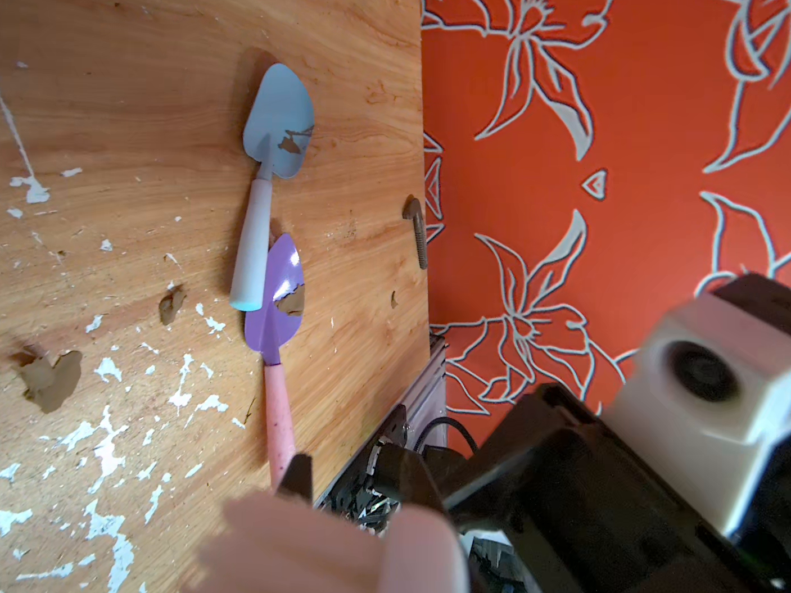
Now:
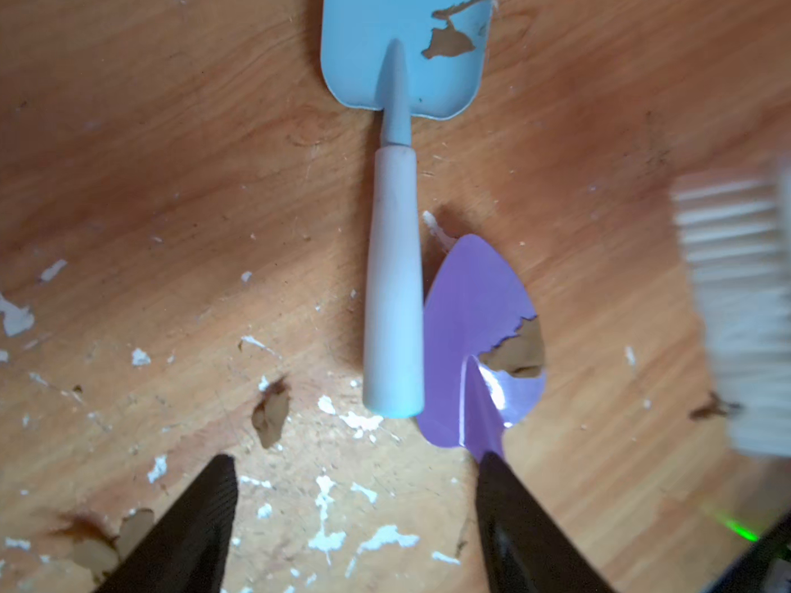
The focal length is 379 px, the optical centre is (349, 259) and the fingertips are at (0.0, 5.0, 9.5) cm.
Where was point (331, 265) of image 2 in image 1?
[219, 229]
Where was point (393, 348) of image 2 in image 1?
[253, 273]
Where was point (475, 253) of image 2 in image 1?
[288, 242]
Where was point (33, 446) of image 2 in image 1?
[15, 284]
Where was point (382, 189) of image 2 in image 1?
[255, 197]
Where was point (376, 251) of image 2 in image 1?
[249, 224]
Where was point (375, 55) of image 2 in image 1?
[261, 136]
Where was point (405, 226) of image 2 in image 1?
[265, 218]
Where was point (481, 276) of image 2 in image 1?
[288, 255]
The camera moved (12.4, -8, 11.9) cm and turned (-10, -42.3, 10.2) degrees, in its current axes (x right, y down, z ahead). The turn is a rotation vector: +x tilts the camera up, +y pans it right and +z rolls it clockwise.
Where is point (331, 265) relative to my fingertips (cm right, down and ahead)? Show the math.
In image 1: (219, 229)
Lens distortion: small
With the camera's turn undone = (219, 229) rotated by (10, 42.3, -10.2) degrees = (502, 155)
Shift in x = 502 - 331 = 171 px
Pixels from centre = 502 - 349 = 153 px
Depth = (focal length * move right - pixels from centre * move ahead) / shift = (379 * 12.4 - 153 * 11.9) / 171 = (4699.6 - 1820.7) / 171 = 2878.9 / 171 = 16.8 cm
Right of the camera = (x - centre x) * depth / focal length = (331 - 349) * 16.8 / 379 = -0.8 cm
Down from the camera = (y - centre y) * depth / focal length = (265 - 259) * 16.8 / 379 = 0.3 cm
From the fingertips = (right, down, depth) - fingertips = (-0.8, 0.3, 16.8) - (0.0, 5.0, 9.5) = (-0.8, -4.7, 7.3) cm
Is that point where the fingertips would close? no
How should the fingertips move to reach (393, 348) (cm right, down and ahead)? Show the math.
In image 1: (253, 273)
Lens distortion: small
With the camera's turn undone = (253, 273) rotated by (10, 42.3, -10.2) degrees = (549, 192)
Shift in x = 549 - 393 = 156 px
Pixels from centre = 549 - 349 = 200 px
Depth = (focal length * move right - pixels from centre * move ahead) / shift = (379 * 12.4 - 200 * 11.9) / 156 = (4699.6 - 2380) / 156 = 2319.6 / 156 = 14.9 cm
Right of the camera: about 1.7 cm
Down from the camera: about 3.3 cm
From the fingertips = (right, down, depth) - fingertips = (1.7, 3.3, 14.9) - (0.0, 5.0, 9.5) = (1.7, -1.7, 5.4) cm
Is that point where the fingertips would close? no
